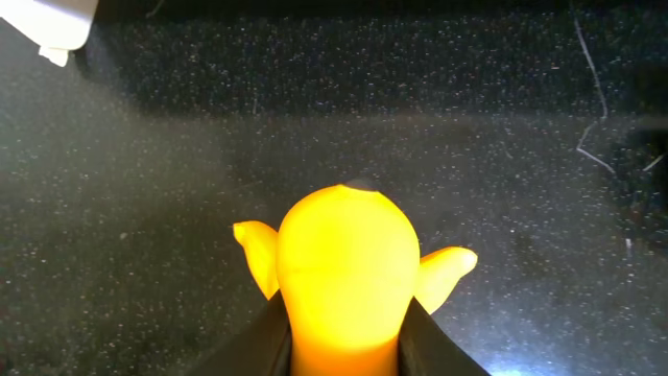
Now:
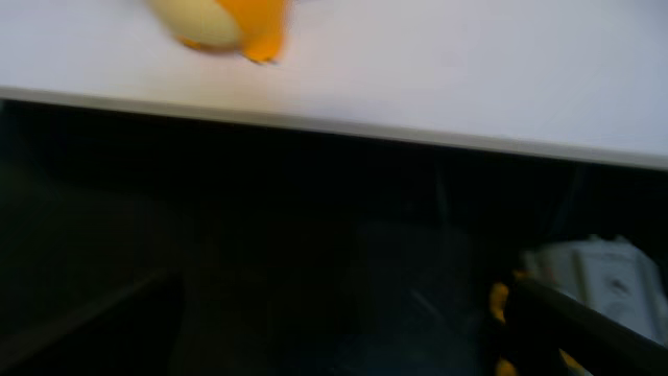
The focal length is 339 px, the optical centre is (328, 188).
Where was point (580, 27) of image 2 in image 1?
out of view
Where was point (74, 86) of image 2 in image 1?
out of view
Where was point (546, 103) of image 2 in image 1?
out of view
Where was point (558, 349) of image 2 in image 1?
on the gripper
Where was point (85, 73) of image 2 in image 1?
out of view
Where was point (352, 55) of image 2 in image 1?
out of view
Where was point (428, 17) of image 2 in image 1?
out of view
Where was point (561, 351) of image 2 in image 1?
on the gripper
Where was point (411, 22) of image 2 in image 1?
out of view
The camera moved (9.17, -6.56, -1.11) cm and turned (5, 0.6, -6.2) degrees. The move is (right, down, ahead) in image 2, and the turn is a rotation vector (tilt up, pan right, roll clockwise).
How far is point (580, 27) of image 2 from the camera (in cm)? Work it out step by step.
Same point in image 1: out of view, so can't triangulate
Depth ~ 19.3 cm
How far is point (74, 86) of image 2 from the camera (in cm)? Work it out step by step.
Same point in image 1: out of view, so can't triangulate
Depth ~ 18.9 cm
